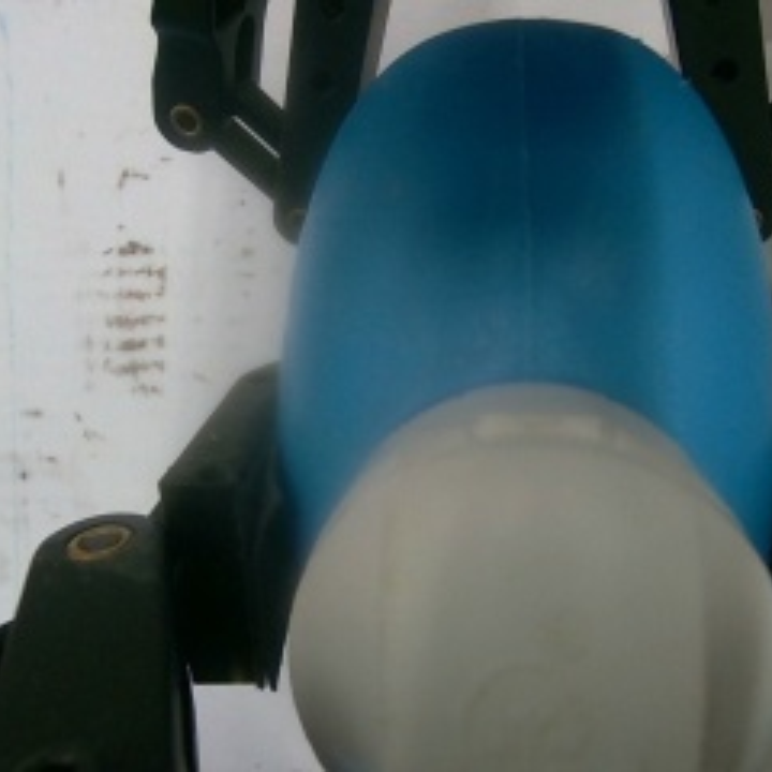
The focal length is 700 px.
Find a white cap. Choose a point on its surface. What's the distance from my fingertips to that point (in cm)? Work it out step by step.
Where the fingertips would meet: at (495, 433), depth ≈ 11.4 cm
White cap: at (542, 632), depth ≈ 5.9 cm
Forward = object depth - fingertip depth = 5.9 - 11.4 = -5.5 cm
Right of the fingertips ≈ -0.1 cm
Down from the fingertips ≈ 1.3 cm
Total distance = √(forward² + right² + down²) = √((-5.5)² + (-0.1)² + 1.3²) = 5.7 cm
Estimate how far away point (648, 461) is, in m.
0.06
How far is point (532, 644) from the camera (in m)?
0.06
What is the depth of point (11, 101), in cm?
32.4
